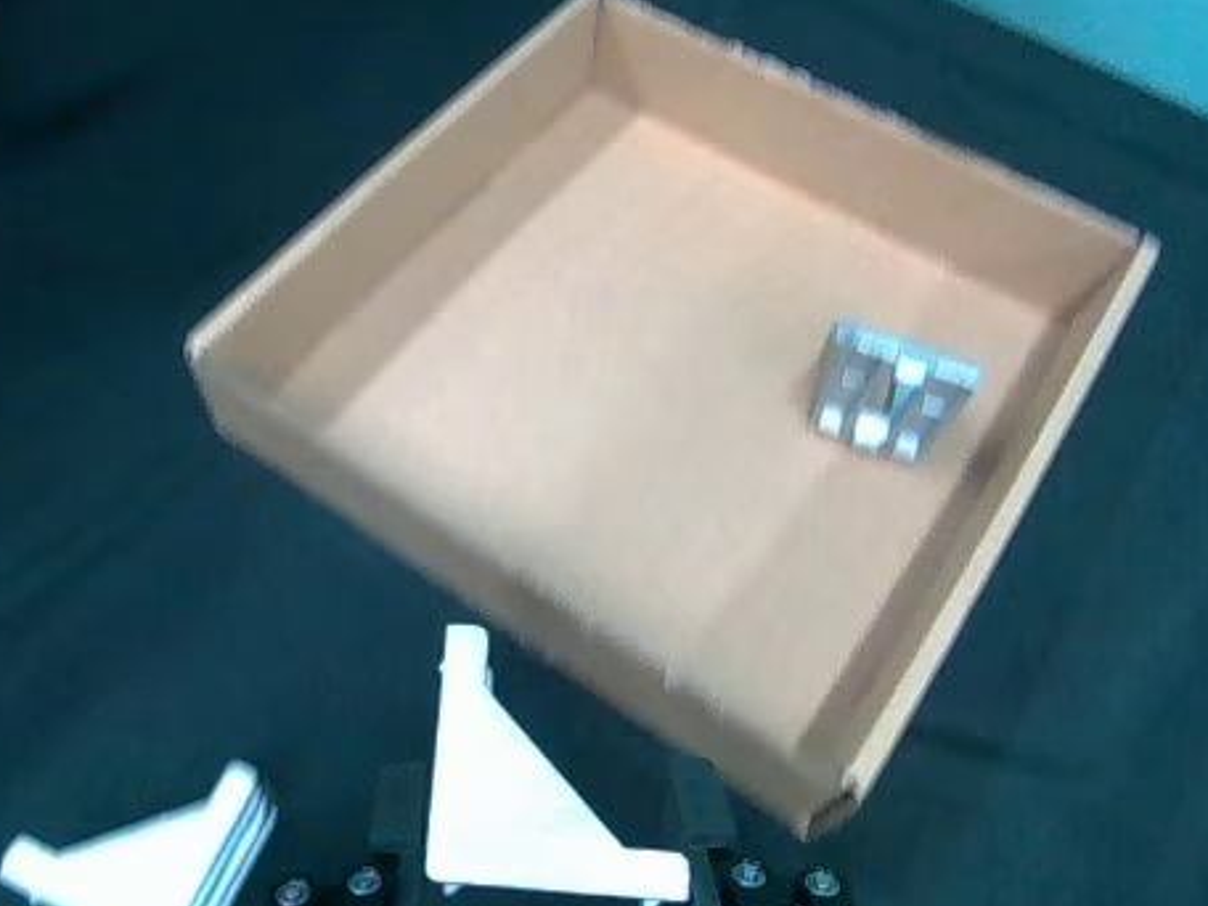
The estimated width of the tan box is 20.0 cm.
Measured from the camera, the tan box is 32.6 cm away.
